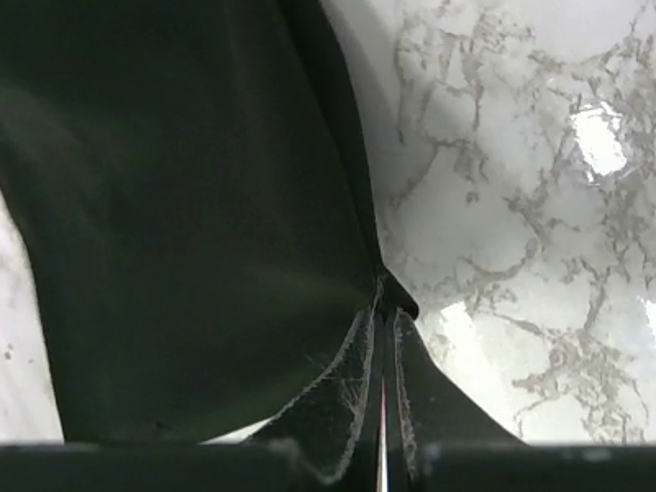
* **the spot at pixel (546,105) camera distance (centimetres):** 14.9
* **more distant: the spot at pixel (214,264) or the spot at pixel (496,312):** spot at pixel (214,264)
* **proximity winner the spot at pixel (509,104) vs the spot at pixel (156,251):** spot at pixel (509,104)
* **lens-to-spot at pixel (40,291) distance (centimetres):** 35.1
* **the spot at pixel (46,294) observed depth (centimetres):** 34.4
* **d(the spot at pixel (40,291), the spot at pixel (496,312)) (centimetres):** 26.3
